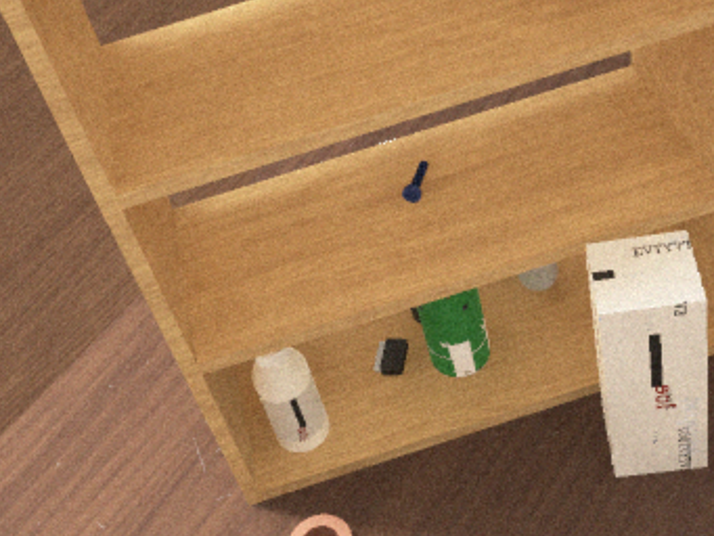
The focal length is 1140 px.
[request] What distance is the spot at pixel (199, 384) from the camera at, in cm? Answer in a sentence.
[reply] The depth of the spot at pixel (199, 384) is 85.2 cm.
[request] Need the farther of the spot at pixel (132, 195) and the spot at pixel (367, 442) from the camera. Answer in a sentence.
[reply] Out of the spot at pixel (132, 195) and the spot at pixel (367, 442), the one further from the camera is the spot at pixel (367, 442).
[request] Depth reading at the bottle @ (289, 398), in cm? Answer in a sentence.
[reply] The camera is separated from the bottle @ (289, 398) by 92.6 cm.
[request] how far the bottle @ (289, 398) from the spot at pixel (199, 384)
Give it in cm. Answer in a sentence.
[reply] As the crow flies, the bottle @ (289, 398) to the spot at pixel (199, 384) is 9.9 cm.
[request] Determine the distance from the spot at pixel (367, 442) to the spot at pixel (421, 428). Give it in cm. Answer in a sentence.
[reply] Going straight from the spot at pixel (367, 442) to the spot at pixel (421, 428) covers 4.7 cm.
